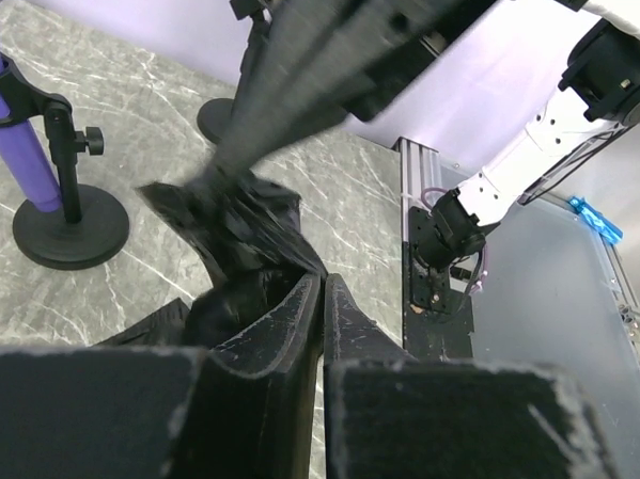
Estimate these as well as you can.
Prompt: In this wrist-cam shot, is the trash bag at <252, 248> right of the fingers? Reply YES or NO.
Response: NO

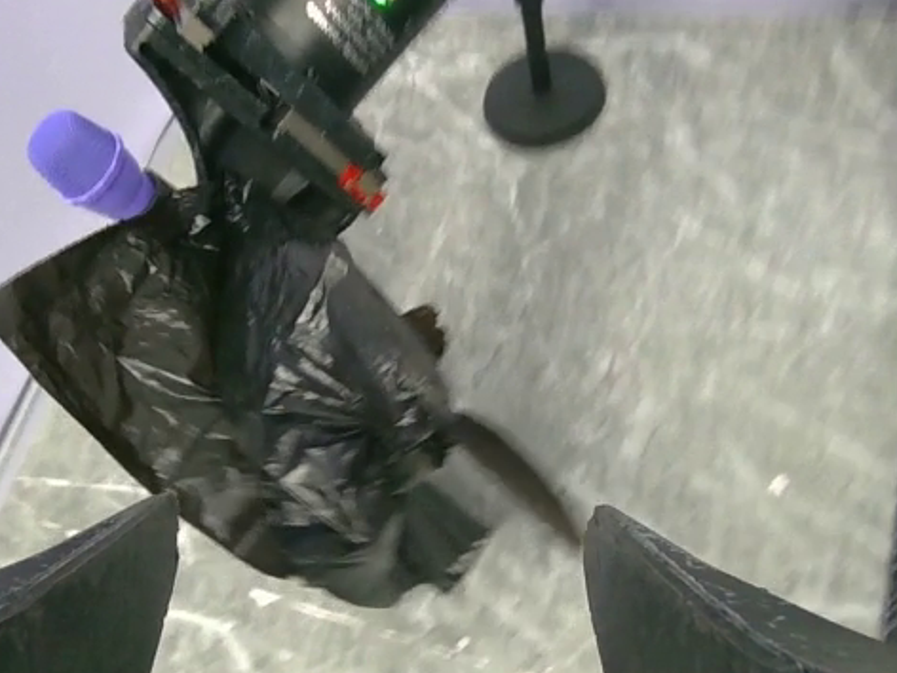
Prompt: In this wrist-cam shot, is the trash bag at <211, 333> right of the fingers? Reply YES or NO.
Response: NO

